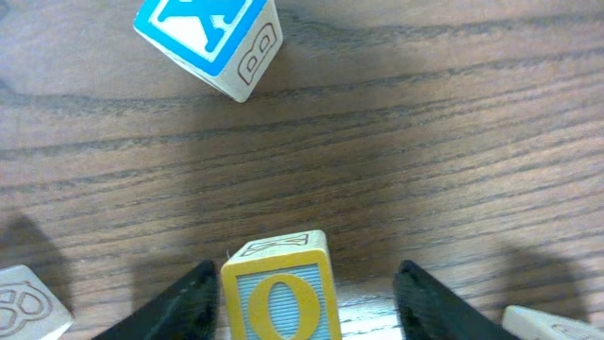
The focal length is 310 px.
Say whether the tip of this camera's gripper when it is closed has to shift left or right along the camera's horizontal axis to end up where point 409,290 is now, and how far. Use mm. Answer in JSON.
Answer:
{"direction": "right", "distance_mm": 29}

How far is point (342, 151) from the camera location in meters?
0.112

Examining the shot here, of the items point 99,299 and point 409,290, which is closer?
point 409,290

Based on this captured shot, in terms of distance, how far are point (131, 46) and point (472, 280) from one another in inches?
6.04

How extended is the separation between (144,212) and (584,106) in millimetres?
165

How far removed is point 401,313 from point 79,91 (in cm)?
13.9

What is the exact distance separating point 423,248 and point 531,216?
40mm

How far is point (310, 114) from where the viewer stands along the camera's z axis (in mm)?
113

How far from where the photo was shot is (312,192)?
0.112 metres

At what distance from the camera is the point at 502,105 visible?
0.359 feet

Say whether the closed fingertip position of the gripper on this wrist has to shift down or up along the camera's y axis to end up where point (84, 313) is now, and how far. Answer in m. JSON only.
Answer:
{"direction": "down", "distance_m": 0.020}

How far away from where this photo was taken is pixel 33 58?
0.119 meters

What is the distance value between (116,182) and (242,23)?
0.077 metres

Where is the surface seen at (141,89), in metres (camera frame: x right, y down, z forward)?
(-0.062, -0.031, 0.116)

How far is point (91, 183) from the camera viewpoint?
11.6cm

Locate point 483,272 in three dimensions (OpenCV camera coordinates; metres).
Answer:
(0.064, 0.036, 0.109)

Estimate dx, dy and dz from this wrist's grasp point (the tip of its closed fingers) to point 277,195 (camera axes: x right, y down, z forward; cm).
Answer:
(-0.9, -2.4, 1.7)

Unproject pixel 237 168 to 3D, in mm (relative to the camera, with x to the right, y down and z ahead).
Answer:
(-25, -1, 114)

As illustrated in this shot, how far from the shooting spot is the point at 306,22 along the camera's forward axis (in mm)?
114

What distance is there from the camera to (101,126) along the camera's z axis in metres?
0.116

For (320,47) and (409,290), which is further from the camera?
(320,47)

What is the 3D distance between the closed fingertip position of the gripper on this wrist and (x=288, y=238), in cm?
1.5

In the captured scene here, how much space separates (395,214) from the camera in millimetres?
110

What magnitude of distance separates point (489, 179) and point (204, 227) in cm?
10.5
